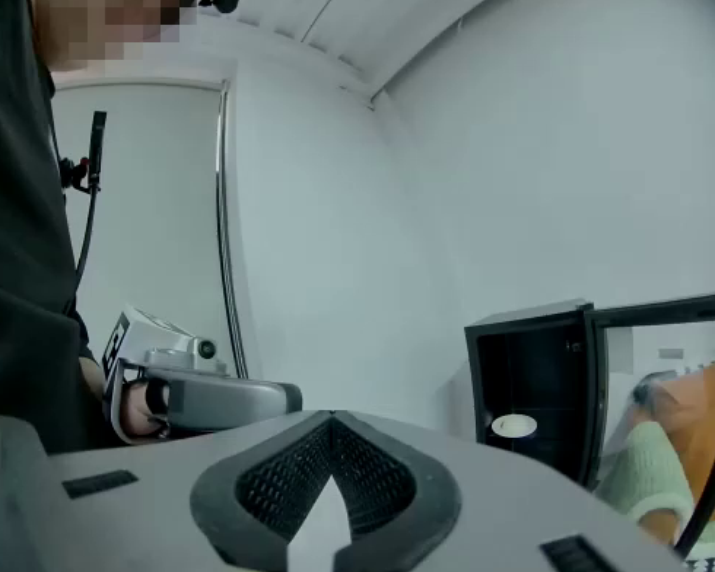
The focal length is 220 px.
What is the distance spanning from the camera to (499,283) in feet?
3.293

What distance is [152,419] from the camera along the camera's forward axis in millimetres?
100

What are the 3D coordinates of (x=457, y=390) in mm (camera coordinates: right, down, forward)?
(571, 570, 1112)

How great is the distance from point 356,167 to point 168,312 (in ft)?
3.675

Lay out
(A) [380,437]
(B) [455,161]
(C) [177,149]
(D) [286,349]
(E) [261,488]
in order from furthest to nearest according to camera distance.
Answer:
(B) [455,161]
(C) [177,149]
(D) [286,349]
(A) [380,437]
(E) [261,488]

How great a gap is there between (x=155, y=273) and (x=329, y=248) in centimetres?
70.0

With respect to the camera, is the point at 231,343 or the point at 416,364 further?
the point at 416,364

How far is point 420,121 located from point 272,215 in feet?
3.952

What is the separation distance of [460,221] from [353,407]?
3.474ft

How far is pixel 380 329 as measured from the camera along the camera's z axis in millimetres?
898

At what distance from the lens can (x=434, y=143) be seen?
1.217 metres

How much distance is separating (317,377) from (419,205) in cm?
112.9

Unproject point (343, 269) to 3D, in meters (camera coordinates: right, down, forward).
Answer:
(-0.054, -0.067, 0.870)

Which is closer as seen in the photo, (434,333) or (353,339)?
(353,339)

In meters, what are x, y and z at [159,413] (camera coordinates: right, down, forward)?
(-0.130, 0.083, 0.098)

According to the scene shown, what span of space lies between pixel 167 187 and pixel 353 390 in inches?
46.39

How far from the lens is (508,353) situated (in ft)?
2.689

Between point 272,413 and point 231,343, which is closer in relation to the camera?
point 272,413

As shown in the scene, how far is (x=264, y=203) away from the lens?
736 mm

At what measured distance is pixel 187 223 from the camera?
2.531ft

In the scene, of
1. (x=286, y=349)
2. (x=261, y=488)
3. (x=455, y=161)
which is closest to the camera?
(x=261, y=488)

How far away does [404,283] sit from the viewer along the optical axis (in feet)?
3.514

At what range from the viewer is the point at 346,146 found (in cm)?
112.9
